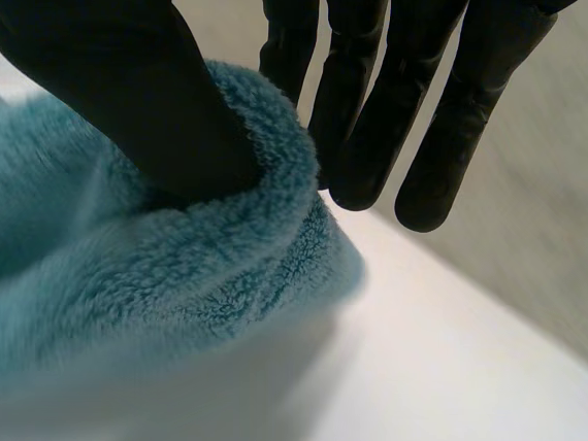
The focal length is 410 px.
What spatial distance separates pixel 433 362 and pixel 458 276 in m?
0.186

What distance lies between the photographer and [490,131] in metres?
0.541

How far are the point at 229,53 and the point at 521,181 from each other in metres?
0.492

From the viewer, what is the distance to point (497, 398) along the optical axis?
39.0 cm

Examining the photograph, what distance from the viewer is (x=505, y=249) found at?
0.564 metres

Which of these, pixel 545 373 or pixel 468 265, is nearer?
pixel 545 373

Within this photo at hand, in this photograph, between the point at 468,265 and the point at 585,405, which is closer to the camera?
the point at 585,405

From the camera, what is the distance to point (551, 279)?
0.548 metres

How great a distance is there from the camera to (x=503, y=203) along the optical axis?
0.553 m

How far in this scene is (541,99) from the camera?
0.509 meters

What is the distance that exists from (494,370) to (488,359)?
0.014m

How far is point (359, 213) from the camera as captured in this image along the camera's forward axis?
57.2 centimetres

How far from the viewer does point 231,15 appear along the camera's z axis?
0.663 metres

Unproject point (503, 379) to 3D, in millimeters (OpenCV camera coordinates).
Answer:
(216, 164, 415)

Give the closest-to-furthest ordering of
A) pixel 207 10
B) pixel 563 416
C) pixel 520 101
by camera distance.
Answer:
pixel 563 416, pixel 520 101, pixel 207 10

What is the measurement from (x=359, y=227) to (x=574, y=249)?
0.284 metres

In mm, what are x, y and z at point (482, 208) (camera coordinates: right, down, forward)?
(264, -17, 566)

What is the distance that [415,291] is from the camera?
19.10 inches

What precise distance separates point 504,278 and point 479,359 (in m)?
0.190

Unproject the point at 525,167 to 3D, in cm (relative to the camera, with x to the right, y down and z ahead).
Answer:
(30.6, -7.0, 53.3)

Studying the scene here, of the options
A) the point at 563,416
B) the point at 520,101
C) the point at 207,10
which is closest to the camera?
the point at 563,416

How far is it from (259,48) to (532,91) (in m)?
0.405
